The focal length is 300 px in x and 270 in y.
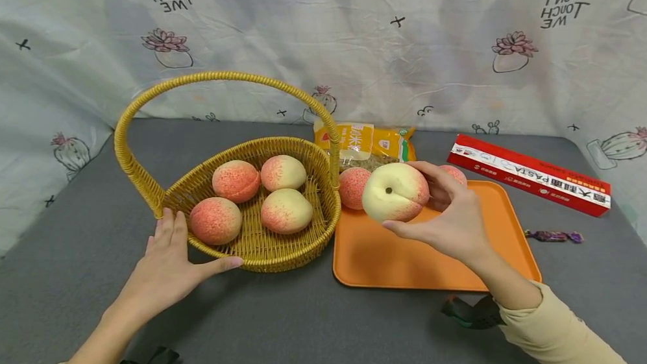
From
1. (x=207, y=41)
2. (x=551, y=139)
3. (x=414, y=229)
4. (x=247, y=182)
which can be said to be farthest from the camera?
(x=551, y=139)

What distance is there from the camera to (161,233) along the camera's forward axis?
0.404 m

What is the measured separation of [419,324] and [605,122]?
52.9 cm

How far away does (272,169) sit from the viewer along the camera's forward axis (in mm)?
492

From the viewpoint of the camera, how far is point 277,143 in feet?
1.784

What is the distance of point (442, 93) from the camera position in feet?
1.908

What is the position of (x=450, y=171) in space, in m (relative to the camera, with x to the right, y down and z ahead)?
(0.211, -0.020, 0.489)

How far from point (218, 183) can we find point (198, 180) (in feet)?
0.143

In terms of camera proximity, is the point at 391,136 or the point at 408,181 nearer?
the point at 408,181

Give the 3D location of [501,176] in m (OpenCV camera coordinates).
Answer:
(0.336, -0.012, 0.550)

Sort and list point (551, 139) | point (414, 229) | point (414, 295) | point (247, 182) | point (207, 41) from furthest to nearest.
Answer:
point (551, 139) → point (207, 41) → point (247, 182) → point (414, 295) → point (414, 229)

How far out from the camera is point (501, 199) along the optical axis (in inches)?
20.52

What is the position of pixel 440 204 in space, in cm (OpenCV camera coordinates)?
(13.7, 2.9, 34.7)

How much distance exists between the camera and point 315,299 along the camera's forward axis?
0.439 meters

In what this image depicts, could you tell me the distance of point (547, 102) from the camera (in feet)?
1.856

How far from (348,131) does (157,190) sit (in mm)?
344

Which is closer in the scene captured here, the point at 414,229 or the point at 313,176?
the point at 414,229

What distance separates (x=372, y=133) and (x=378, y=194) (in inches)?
12.54

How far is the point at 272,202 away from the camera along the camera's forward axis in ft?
1.493

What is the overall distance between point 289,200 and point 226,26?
0.355m

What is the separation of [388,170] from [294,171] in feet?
0.719

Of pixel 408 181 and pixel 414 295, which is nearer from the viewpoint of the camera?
pixel 408 181

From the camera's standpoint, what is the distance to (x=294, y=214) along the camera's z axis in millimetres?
447
